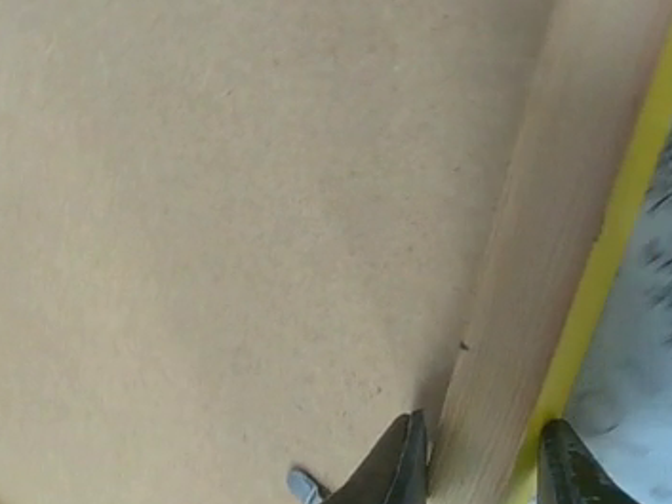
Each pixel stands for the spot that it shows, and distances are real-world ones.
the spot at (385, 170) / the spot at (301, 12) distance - 0.029 meters
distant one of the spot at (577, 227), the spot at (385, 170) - The spot at (385, 170)
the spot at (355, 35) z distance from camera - 0.137 meters
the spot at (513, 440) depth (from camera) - 0.140 meters
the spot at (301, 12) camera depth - 0.142 meters
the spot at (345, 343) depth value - 0.160 meters
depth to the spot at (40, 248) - 0.211 meters
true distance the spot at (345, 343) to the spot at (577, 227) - 0.056 meters
